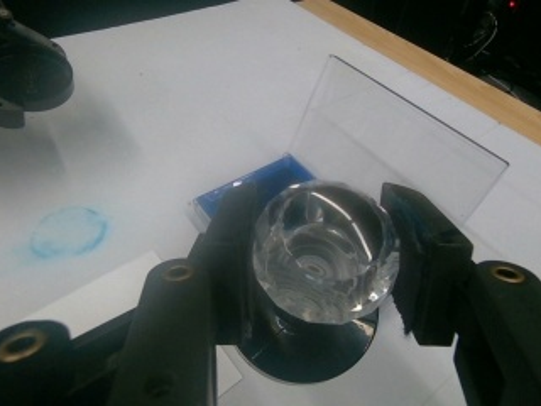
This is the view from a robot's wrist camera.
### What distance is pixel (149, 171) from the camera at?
Around 11.9 inches.

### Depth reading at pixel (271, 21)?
It's 19.7 inches away.

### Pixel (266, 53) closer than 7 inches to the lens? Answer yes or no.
no

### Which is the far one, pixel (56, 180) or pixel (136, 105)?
Pixel (136, 105) is further.

